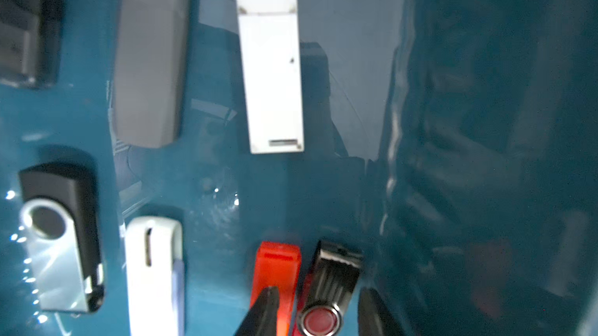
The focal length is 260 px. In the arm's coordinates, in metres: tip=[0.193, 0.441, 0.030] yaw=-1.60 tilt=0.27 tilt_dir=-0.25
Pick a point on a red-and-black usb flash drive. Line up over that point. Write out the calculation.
Red-and-black usb flash drive: pixel (315, 329)
Going straight down, the gripper lands at: (321, 306)
Error right in the picture ≈ -0.002 m
Error up in the picture ≈ -0.008 m
Picture right, in the arm's axes = (cos(yaw), sin(yaw)) = (cos(-1.60), sin(-1.60)) = (-0.029, -1.000)
Picture up, in the arm's axes = (-sin(yaw), cos(yaw)) = (1.000, -0.029)
Move = error right × picture right + error up × picture up = -0.002 × (-0.029, -1.000) + (-0.008) × (1.000, -0.029) = (-0.008, 0.002) m
Goal = tip + move = (0.193, 0.441) + (-0.008, 0.002) = (0.185, 0.443) m
Length of the move = √((-0.008)² + 0.002²) = 0.008 m
Already lined up (within 0.02 m)? 0.008 < 0.02, so yes
